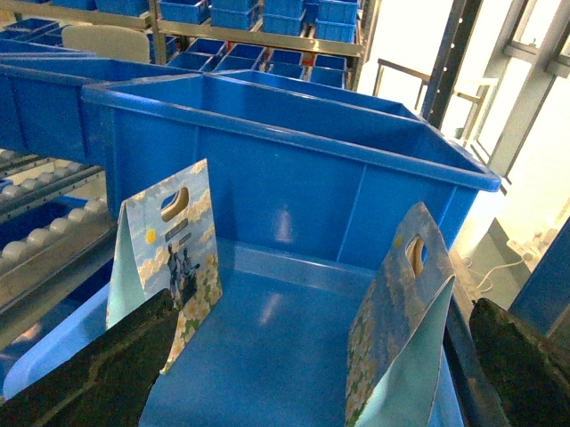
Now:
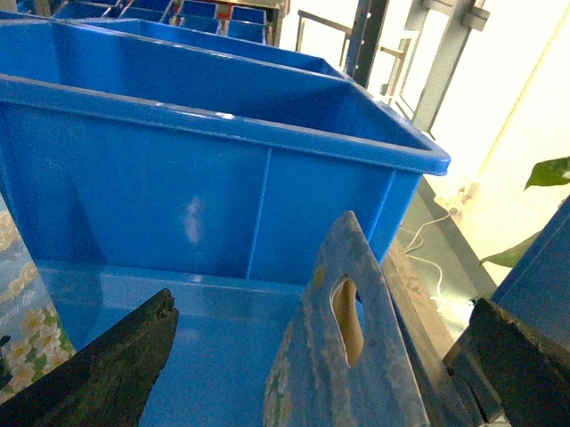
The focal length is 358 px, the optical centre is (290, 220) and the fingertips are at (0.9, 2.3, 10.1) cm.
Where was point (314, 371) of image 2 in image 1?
[392, 294]
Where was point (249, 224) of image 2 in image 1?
[343, 221]
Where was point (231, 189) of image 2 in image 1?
[332, 193]
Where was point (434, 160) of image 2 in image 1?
[487, 180]
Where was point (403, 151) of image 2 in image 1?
[463, 172]
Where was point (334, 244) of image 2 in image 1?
[409, 221]
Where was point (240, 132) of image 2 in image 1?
[343, 152]
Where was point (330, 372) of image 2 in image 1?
[403, 287]
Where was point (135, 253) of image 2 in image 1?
[258, 235]
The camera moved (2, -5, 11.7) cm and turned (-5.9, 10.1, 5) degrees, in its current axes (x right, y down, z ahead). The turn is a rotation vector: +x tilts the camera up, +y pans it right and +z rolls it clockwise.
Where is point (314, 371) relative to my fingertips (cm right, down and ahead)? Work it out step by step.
Same point in image 1: (392, 294)
Lens distortion: small
With the camera's turn undone = (392, 294) rotated by (5.9, -10.1, -5) degrees = (330, 248)
Parallax in y = 248 - 371 = -123 px
Pixels from centre = 248 - 220 = 28 px
Depth = (focal length × move down - pixels from centre × move ahead) / parallax = (358 × (-5) - 28 × 11.7) / (-123) = (-1790 - 327.6) / (-123) = -2117.6 / (-123) = 17.2 cm
Right of the camera = (x - centre x) × depth / focal length = (314 - 290) × 17.2 / 358 = 1.2 cm
Down from the camera = (y - centre y) × depth / focal length = (371 - 220) × 17.2 / 358 = 7.3 cm
Offset = (right, down, depth) - fingertips = (1.2, 7.3, 17.2) - (0.9, 2.3, 10.1) = (0.3, 5.0, 7.1) cm
Between the fingers? no
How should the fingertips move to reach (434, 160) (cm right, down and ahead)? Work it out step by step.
Same point in image 1: (487, 180)
Lens distortion: small
With the camera's turn undone = (487, 180) rotated by (5.9, -10.1, -5) degrees = (409, 133)
Parallax in y = 133 - 160 = -27 px
Pixels from centre = 133 - 220 = -87 px
Depth = (focal length × move down - pixels from centre × move ahead) / parallax = (358 × (-5) - (-87) × 11.7) / (-27) = (-1790 - (-1017.9)) / (-27) = -772.1 / (-27) = 28.6 cm
Right of the camera = (x - centre x) × depth / focal length = (434 - 290) × 28.6 / 358 = 11.5 cm
Down from the camera = (y - centre y) × depth / focal length = (160 - 220) × 28.6 / 358 = -4.8 cm
Offset = (right, down, depth) - fingertips = (11.5, -4.8, 28.6) - (0.9, 2.3, 10.1) = (10.6, -7.1, 18.5) cm
Between the fingers? no
